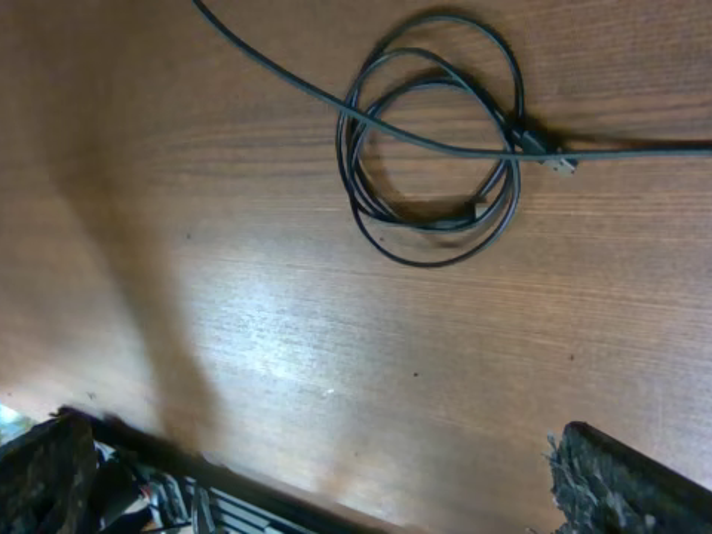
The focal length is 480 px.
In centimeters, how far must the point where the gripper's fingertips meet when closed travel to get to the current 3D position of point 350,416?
30.2

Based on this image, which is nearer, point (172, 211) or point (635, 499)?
point (635, 499)

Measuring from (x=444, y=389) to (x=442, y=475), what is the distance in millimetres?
77

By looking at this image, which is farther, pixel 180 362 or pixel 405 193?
pixel 180 362

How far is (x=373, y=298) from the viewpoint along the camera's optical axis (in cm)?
33.2

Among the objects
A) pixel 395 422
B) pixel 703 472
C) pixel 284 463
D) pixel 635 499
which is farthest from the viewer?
pixel 284 463

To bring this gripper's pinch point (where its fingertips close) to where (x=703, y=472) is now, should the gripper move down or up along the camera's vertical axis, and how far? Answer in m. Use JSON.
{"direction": "down", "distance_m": 0.074}

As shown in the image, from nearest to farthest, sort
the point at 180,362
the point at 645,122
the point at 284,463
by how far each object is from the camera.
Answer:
the point at 645,122, the point at 284,463, the point at 180,362

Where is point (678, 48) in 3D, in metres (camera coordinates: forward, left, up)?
(0.207, -0.134, 0.091)

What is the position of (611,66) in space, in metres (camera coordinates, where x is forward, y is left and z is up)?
(0.220, -0.114, 0.090)

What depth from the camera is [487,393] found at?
12.37 inches

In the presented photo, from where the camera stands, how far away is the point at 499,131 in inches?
9.60

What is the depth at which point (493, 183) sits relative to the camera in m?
0.263

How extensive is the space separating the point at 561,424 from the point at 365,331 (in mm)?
136

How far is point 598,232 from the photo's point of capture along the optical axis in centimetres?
24.8

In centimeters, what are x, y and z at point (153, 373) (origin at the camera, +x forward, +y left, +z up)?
(52.0, 22.4, -11.7)

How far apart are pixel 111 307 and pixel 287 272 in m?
0.268

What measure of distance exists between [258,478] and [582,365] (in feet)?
1.146

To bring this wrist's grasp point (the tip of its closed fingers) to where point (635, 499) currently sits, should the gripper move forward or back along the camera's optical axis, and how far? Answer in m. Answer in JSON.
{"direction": "back", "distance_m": 0.021}

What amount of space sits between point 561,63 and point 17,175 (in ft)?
1.852

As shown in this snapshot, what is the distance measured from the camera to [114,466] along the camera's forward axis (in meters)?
0.551

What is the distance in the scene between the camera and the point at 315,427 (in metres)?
0.413

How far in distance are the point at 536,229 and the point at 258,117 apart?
0.193 metres

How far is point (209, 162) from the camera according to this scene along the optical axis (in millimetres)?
364

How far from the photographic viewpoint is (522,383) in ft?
0.980

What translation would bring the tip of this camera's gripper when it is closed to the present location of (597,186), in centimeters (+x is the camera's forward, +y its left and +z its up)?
(14.6, -12.3, 7.4)

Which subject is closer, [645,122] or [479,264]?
[645,122]
